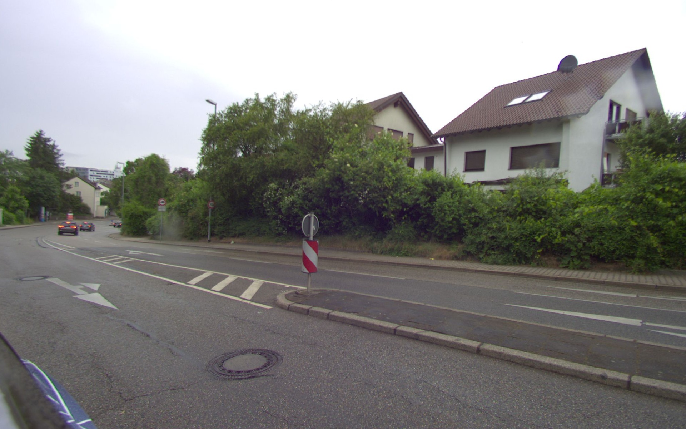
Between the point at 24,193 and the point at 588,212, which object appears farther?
the point at 24,193

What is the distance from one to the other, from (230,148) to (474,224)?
16.5m

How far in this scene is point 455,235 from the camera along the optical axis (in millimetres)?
15154

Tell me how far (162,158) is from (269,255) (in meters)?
39.1

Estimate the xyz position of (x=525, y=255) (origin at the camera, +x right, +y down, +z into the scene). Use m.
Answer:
(6.55, 1.45, 12.46)

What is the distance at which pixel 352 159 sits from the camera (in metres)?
17.6

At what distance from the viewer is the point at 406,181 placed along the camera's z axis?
54.0ft

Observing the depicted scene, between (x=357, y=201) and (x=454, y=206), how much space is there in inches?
195

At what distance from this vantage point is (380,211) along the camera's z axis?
16.7 meters

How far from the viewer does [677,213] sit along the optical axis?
401 inches

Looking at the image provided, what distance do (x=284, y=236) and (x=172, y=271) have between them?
35.5 ft

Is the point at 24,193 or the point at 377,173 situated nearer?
the point at 377,173

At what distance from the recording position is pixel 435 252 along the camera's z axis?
1475 centimetres

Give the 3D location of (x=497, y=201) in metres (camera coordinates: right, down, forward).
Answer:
(6.29, -0.46, 14.08)

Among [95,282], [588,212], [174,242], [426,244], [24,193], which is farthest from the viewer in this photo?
[24,193]

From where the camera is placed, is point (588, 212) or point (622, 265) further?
point (588, 212)

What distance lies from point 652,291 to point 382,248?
31.1 ft

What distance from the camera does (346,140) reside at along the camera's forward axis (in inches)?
719

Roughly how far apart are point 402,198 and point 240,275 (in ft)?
28.7

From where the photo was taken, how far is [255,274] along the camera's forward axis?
10541mm

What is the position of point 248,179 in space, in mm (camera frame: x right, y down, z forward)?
(-5579, -2067, 22234)

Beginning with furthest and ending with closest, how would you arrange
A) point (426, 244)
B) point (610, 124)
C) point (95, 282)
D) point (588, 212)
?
point (610, 124)
point (426, 244)
point (588, 212)
point (95, 282)

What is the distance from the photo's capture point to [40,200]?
77.8 metres
